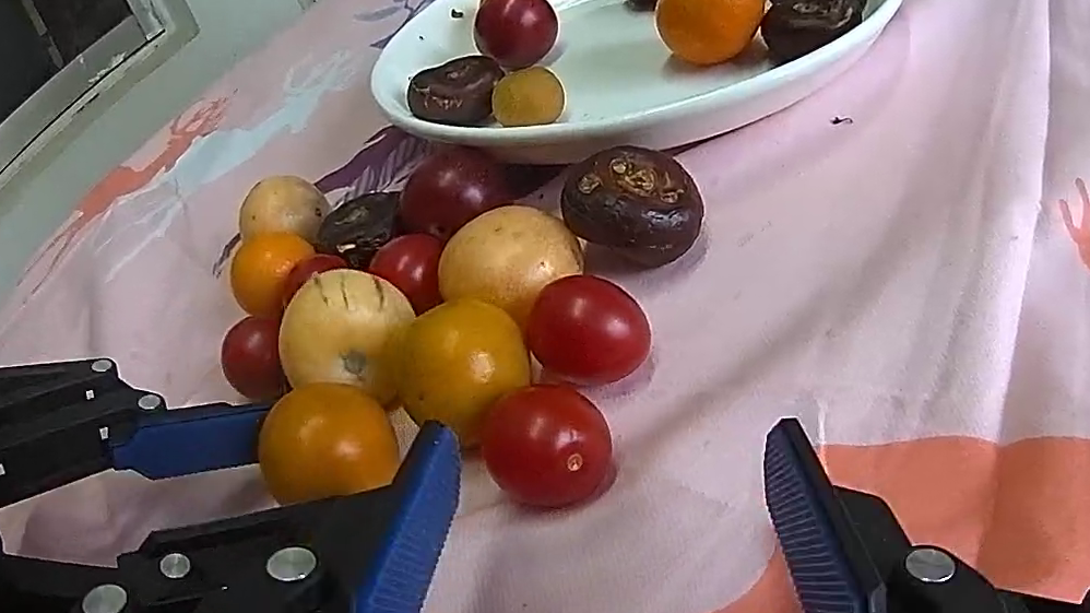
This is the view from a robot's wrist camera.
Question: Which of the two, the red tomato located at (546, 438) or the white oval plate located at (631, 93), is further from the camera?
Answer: The white oval plate.

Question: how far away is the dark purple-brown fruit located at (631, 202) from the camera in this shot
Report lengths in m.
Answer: 0.193 metres.

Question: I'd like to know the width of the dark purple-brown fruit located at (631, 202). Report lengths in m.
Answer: 0.043 metres.

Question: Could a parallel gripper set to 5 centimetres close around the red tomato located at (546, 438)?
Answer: Yes.

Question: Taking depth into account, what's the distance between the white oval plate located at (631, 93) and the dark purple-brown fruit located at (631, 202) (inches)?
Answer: 4.0 inches.

